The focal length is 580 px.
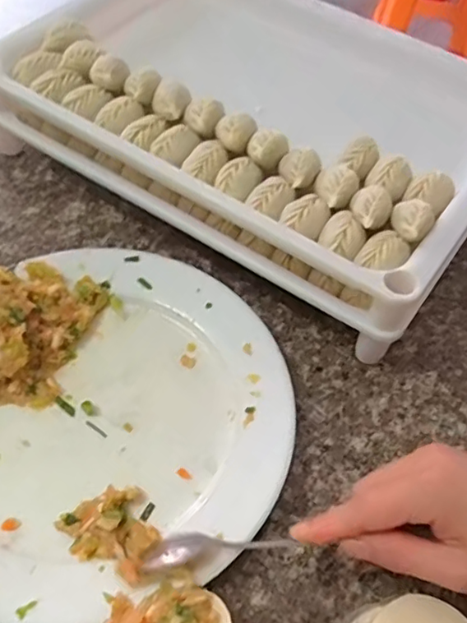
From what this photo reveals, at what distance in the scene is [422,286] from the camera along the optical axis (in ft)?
1.146

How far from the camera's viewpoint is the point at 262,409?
1.181 ft

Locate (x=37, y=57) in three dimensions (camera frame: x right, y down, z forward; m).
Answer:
(-0.152, -0.196, 0.472)

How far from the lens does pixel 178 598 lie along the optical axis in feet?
0.914

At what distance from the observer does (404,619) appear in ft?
0.911

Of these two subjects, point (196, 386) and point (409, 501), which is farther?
point (196, 386)

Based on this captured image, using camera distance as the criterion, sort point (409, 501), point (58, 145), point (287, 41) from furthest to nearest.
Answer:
1. point (287, 41)
2. point (58, 145)
3. point (409, 501)

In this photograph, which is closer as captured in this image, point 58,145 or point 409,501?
point 409,501

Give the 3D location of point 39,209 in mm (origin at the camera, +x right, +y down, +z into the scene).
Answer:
(-158, -82, 484)

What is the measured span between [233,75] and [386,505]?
1.450 feet

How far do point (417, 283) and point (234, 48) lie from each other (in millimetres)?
322

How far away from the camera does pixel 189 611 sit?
271 millimetres

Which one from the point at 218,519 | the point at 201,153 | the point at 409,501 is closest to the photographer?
the point at 409,501

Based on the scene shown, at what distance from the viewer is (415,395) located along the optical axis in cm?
39.5

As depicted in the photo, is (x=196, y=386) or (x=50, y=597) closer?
(x=50, y=597)

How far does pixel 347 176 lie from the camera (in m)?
0.397

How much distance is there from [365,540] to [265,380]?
122 mm

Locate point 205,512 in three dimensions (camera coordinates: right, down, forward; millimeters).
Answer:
(-16, 116, 328)

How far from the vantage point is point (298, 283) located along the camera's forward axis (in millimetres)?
396

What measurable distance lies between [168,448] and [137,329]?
0.091 m

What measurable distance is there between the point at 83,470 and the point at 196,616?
0.375 feet

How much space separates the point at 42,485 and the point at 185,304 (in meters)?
0.153

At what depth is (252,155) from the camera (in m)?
0.410
